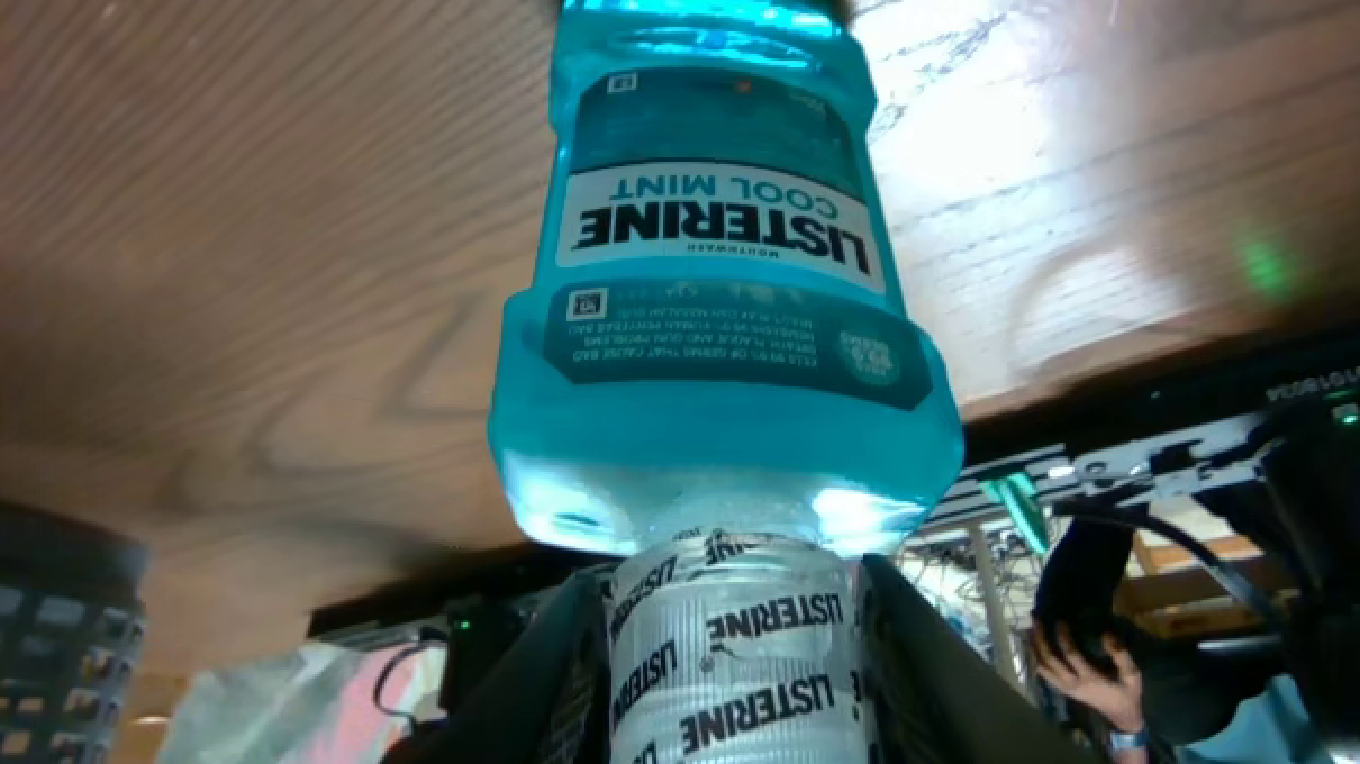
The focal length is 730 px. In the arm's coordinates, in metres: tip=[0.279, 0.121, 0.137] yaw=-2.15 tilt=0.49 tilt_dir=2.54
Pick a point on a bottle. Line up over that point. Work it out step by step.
Bottle: at (722, 385)
Going straight down, the gripper lands at: (713, 532)
Error right in the picture ≈ 0.001 m
Error up in the picture ≈ 0.013 m
Picture right, in the arm's axes = (cos(yaw), sin(yaw)) = (cos(-2.15), sin(-2.15)) = (-0.547, -0.837)
Picture up, in the arm's axes = (-sin(yaw), cos(yaw)) = (0.837, -0.547)
Move = error right * picture right + error up * picture up = 0.001 * (-0.547, -0.837) + 0.013 * (0.837, -0.547) = (0.010, -0.008) m
New position = tip + move = (0.279, 0.121) + (0.010, -0.008) = (0.289, 0.113) m
Distance to move = sqrt(0.010^2 + (-0.008)^2) = 0.013 m
Lined up before the move (within 0.02 m)? 0.013 < 0.02, so yes
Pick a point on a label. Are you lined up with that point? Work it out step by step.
Label: at (637, 329)
Going straight down, the gripper lands at: (713, 532)
Error right in the picture ≈ -0.012 m
Error up in the picture ≈ 0.014 m
Picture right, in the arm's axes = (cos(yaw), sin(yaw)) = (cos(-2.15), sin(-2.15)) = (-0.547, -0.837)
Picture up, in the arm's axes = (-sin(yaw), cos(yaw)) = (0.837, -0.547)
Move = error right * picture right + error up * picture up = -0.012 * (-0.547, -0.837) + 0.014 * (0.837, -0.547) = (0.018, 0.002) m
New position = tip + move = (0.279, 0.121) + (0.018, 0.002) = (0.297, 0.123) m
Distance to move = sqrt(0.018^2 + 0.002^2) = 0.018 m
Lined up (within 0.02 m)? 0.018 < 0.02, so yes
